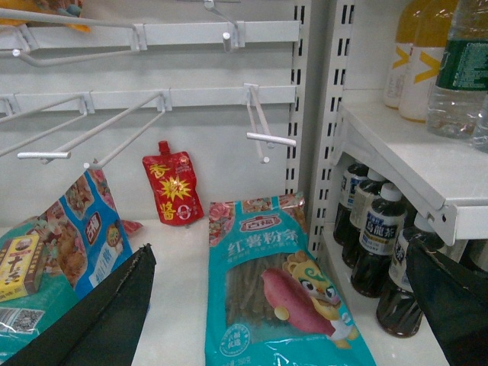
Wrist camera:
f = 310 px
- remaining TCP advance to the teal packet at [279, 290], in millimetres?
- 221 millimetres
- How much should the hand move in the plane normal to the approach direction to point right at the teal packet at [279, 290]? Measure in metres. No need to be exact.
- right: 0.03 metres, then down: 0.27 metres
